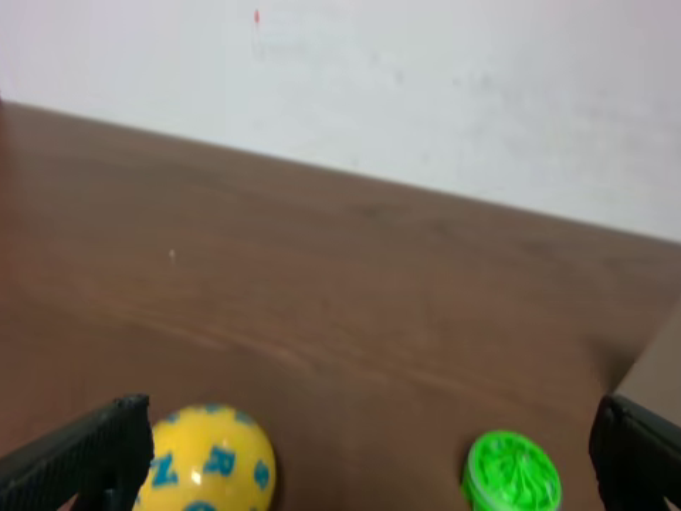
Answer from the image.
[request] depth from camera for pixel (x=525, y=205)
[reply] I'd say 59.5 cm.
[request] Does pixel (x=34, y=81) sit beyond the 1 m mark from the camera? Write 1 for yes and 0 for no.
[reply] 0
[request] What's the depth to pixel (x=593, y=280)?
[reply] 48.2 cm, roughly.
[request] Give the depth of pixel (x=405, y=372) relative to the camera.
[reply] Roughly 33.4 cm.
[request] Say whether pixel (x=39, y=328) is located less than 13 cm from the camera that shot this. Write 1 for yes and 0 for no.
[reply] 0
